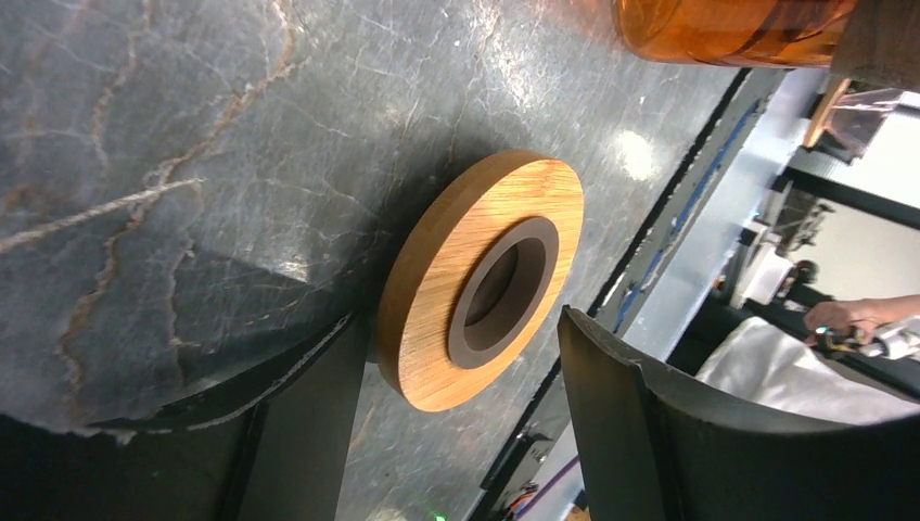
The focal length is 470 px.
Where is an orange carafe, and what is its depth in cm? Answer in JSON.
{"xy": [745, 33], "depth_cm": 16.3}
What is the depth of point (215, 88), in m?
0.088
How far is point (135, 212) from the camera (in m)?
0.088
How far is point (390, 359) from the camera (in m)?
0.138
